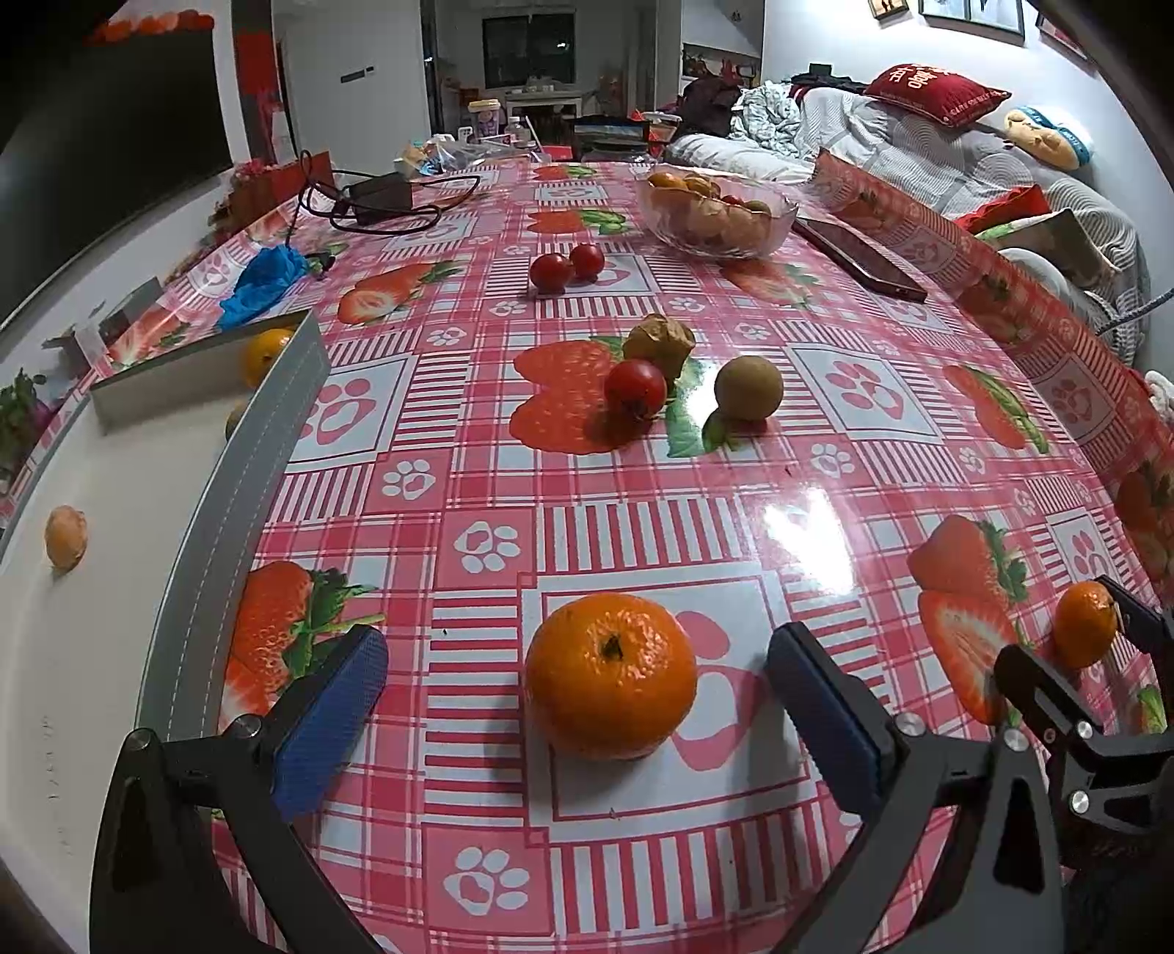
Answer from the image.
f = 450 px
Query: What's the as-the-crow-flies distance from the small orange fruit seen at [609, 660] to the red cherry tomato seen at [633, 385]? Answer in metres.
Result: 0.10 m
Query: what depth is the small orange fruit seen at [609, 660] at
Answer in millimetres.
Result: 81 mm
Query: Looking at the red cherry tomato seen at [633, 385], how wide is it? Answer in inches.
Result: 1 in
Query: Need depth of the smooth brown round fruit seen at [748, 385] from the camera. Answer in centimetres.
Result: 15 cm
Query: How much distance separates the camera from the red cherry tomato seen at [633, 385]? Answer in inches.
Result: 6 in
